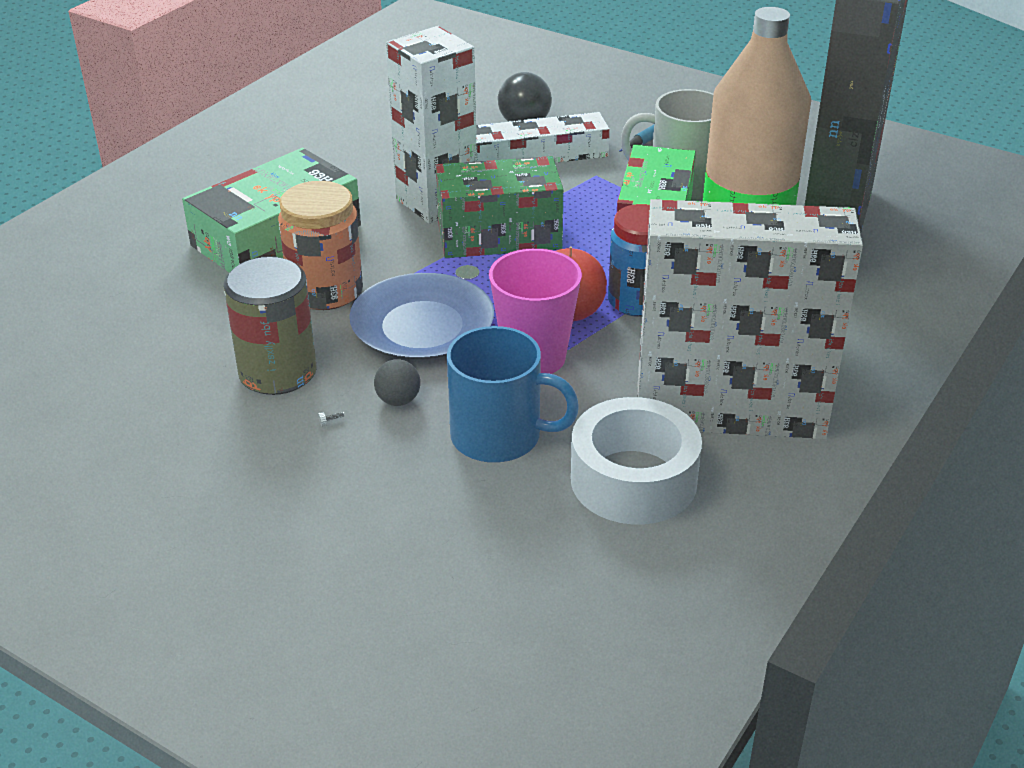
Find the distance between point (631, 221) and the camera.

I'd say 130.3cm.

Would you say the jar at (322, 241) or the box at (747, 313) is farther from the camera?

The jar sits farther back.

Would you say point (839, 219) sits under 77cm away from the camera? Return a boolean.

false

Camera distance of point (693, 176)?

148.3cm, roughly.

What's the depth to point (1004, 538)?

About 104.9cm from the camera.

